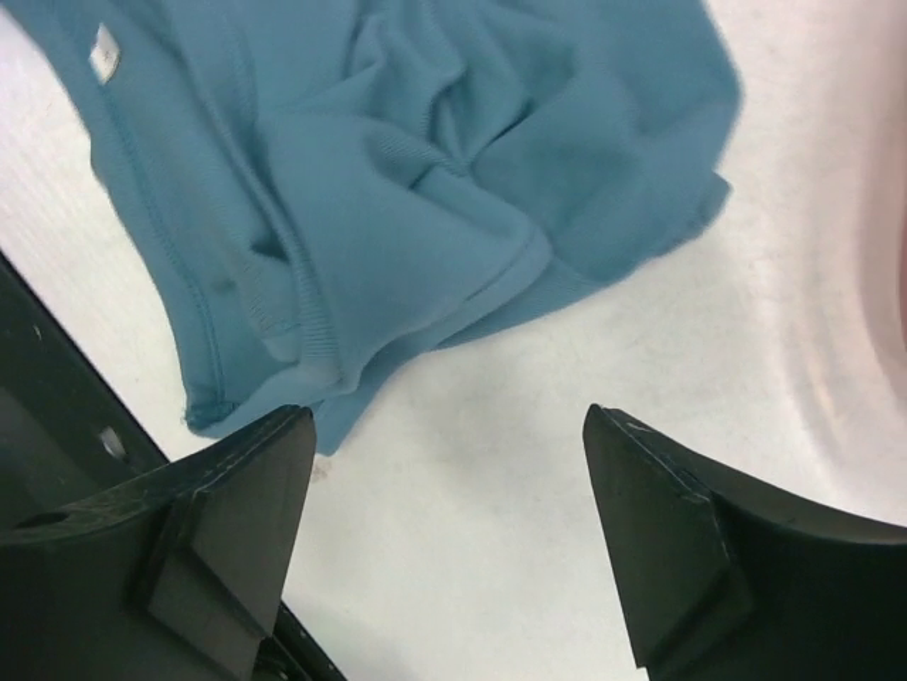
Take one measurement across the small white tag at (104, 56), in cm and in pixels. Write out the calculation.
Real size ~ 1.6 cm
Edges: (98, 78), (111, 36)
Apparent size = sqrt((111 - 98)**2 + (78 - 36)**2) = 44 px
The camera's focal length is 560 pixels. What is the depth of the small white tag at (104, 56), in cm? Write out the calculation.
Distance from the camera = focal length * real size / apparent size = 560 * 1.6 / 44 = 20.4 cm
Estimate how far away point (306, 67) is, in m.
0.19
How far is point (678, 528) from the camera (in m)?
0.09
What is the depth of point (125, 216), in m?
0.22
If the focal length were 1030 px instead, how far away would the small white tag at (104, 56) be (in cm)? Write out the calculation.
Distance from the camera = focal length * real size / apparent size = 1030 * 1.6 / 44 = 37.5 cm
